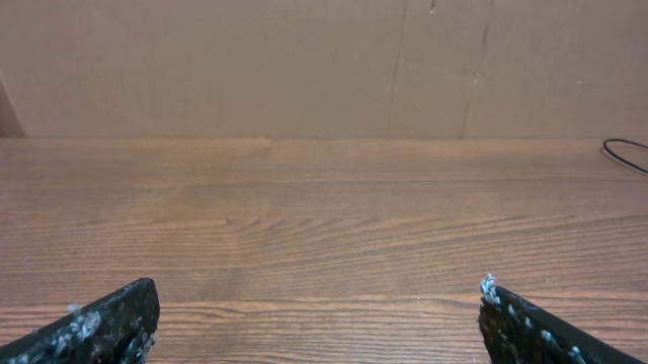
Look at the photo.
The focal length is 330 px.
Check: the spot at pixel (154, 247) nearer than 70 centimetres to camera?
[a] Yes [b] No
a
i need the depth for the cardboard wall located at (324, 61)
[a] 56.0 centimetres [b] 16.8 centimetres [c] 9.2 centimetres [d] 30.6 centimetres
a
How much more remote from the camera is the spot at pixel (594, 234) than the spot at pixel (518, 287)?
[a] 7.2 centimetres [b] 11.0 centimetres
a
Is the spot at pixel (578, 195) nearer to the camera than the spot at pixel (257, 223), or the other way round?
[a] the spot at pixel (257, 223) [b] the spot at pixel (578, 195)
a
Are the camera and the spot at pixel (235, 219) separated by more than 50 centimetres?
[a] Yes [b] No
b
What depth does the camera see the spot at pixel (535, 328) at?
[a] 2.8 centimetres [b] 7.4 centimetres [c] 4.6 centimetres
b
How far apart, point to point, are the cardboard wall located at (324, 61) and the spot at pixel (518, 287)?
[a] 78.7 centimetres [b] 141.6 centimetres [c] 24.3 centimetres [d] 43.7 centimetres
d
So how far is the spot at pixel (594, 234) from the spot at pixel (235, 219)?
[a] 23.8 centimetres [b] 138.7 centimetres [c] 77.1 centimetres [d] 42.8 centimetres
d
